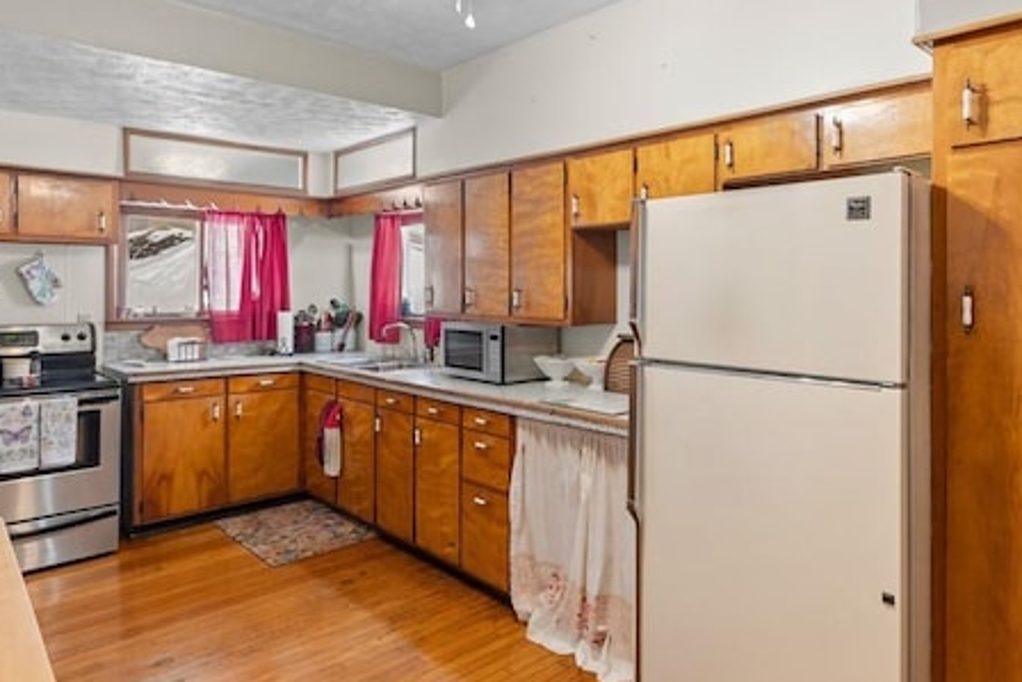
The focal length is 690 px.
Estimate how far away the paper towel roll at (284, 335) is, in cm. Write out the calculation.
Edge pixels: (285, 309), (285, 355)
Actual size: about 33.3 cm
Apparent size = 355 - 309 = 46 px
Distance = focal length * actual size / apparent size = 690 * 33.3 / 46 = 499.5 cm
